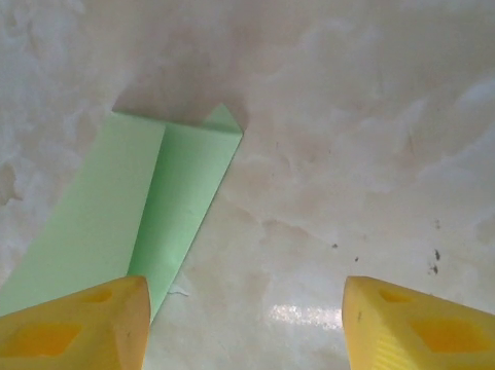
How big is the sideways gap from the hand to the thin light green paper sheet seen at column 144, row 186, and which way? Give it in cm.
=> 4.7 cm to the left, roughly.
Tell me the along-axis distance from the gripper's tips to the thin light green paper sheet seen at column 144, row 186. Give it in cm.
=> 9.3 cm along the approach axis.
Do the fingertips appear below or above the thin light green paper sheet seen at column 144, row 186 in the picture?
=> The fingertips appear below the thin light green paper sheet seen at column 144, row 186 in the picture.
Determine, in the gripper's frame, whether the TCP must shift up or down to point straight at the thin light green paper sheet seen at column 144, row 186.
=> Move the gripper down.
